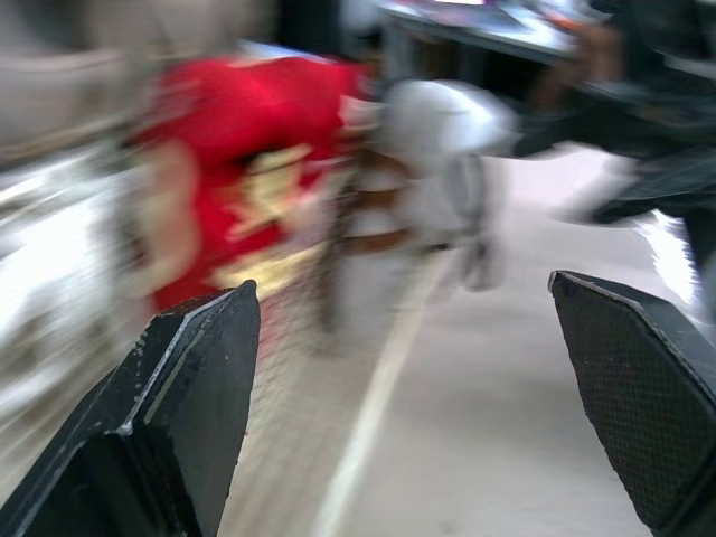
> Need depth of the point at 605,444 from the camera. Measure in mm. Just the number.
80
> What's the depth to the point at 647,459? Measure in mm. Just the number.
68
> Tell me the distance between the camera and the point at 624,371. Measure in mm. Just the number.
74
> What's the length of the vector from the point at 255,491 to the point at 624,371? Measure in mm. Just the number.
222
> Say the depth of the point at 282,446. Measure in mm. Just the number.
262
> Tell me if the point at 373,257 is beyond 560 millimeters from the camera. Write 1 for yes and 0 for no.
0
